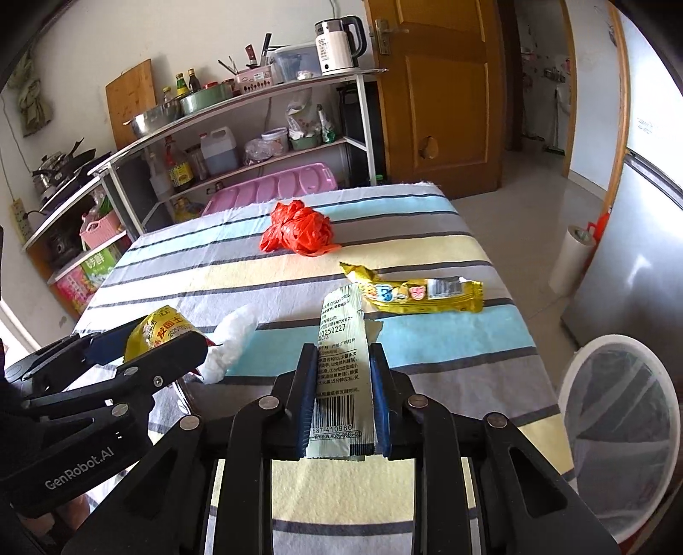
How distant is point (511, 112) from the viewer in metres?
1.776

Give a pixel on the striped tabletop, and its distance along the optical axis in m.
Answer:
(427, 337), 0.181 m

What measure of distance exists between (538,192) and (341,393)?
6.466 feet

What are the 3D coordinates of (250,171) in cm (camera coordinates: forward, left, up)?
(112.3, 42.8, 55.4)

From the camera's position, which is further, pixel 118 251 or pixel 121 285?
pixel 118 251

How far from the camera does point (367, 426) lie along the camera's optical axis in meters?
0.084

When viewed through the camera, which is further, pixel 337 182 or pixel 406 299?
pixel 337 182

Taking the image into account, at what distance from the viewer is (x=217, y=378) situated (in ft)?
0.574

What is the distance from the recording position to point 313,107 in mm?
1038

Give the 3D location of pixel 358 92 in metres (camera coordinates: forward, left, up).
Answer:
(0.768, -0.069, 0.718)

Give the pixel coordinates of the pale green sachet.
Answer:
[342, 367]

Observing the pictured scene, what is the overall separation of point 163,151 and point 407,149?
1.139 m

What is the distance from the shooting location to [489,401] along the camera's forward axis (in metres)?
0.137

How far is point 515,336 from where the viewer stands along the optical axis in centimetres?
16.6

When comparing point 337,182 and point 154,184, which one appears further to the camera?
point 337,182

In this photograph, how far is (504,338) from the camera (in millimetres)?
166

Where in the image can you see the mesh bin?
[619,427]

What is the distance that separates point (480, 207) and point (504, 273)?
533 millimetres

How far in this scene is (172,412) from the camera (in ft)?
0.526

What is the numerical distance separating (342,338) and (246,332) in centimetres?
10.4
